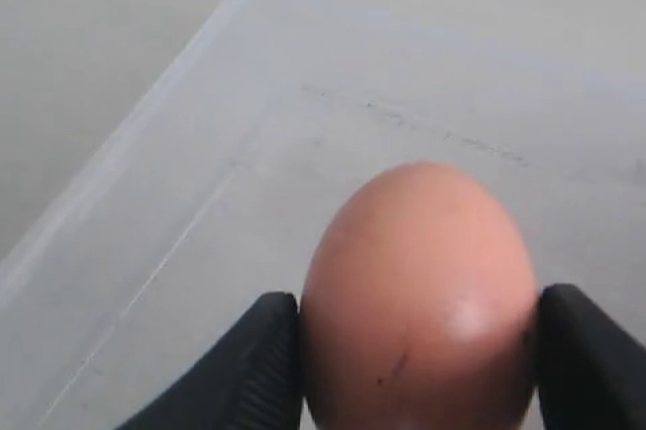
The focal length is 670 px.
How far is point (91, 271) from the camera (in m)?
0.278
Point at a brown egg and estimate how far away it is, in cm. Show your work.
Pixel: (421, 293)
Endpoints: (303, 327), (531, 337)
Size in pixels = √((531 - 303)² + (337 - 327)²) = 228 px
True size ≈ 3.7 cm
Depth = focal length × true size / size in pixels = 670 × 3.7 / 228 = 10.9 cm
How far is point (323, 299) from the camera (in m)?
0.108
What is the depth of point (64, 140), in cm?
33.4
